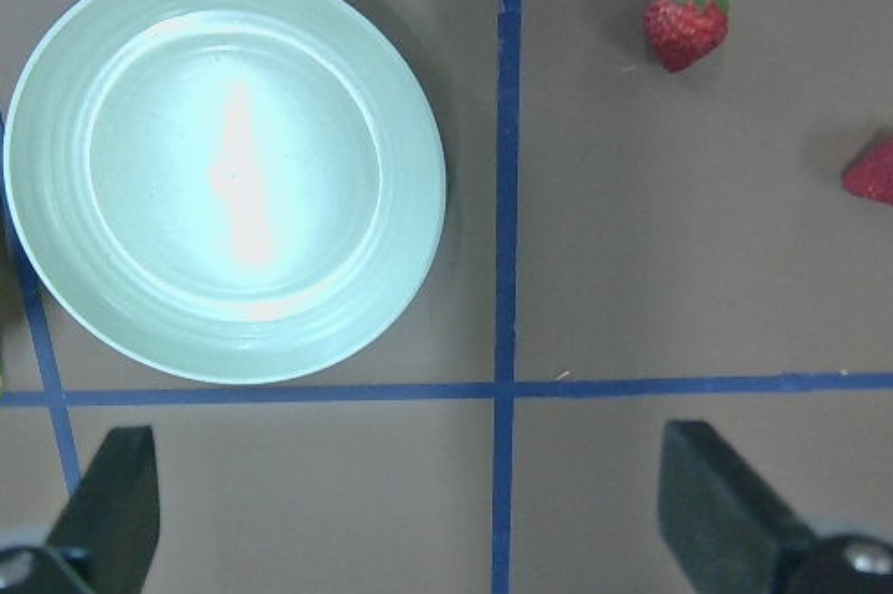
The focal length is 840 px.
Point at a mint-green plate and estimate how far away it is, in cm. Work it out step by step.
Pixel: (227, 162)
Endpoints: (4, 154), (444, 188)
Apparent span = sqrt((444 - 4)^2 + (188 - 154)^2) = 441 px
Actual span: about 19.4 cm
Depth = focal length * actual span / apparent span = 840 * 19.4 / 441 = 37.0 cm
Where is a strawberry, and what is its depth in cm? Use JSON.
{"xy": [685, 18], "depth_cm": 32.9}
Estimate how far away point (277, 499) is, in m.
0.47
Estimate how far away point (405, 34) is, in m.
0.36
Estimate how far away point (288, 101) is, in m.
0.37
